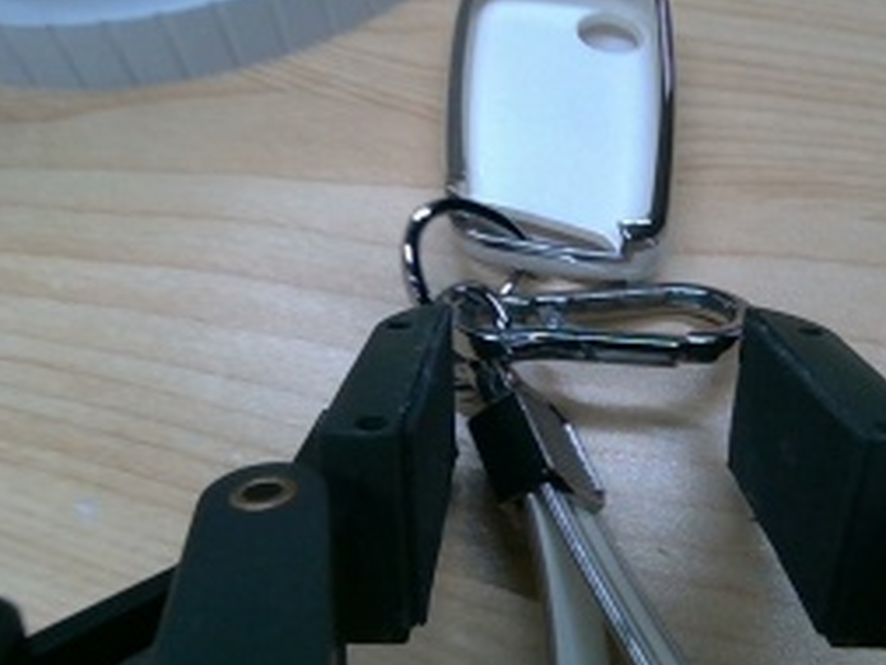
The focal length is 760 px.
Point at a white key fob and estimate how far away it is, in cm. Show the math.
Pixel: (565, 57)
Edge pixels: (450, 124), (670, 124)
Span in the image = 670 - 450 = 220 px
Real span: about 3.8 cm
Distance from the camera = focal length * real span / span in the image = 760 * 3.8 / 220 = 13.1 cm
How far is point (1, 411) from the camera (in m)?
0.118
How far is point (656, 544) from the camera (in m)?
0.107
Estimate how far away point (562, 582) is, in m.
0.094
